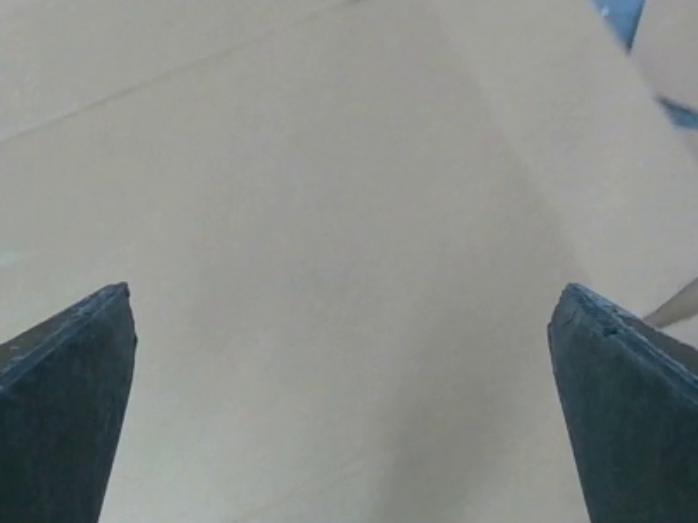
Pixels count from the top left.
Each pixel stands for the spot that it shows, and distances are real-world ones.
<question>The spot at pixel [258, 268] and the spot at pixel [52, 294]: distance?</question>
<answer>About 3 inches</answer>
<question>Distance of the spot at pixel [242, 482] relative to the spot at pixel [25, 92]?</question>
<answer>About 7 inches</answer>
<question>Need the camera-distance difference: the spot at pixel [258, 268] minus the spot at pixel [657, 396].</question>
<answer>About 8 inches</answer>
<question>does the spot at pixel [25, 92] sit further than 24 inches away from the lens</question>
<answer>No</answer>
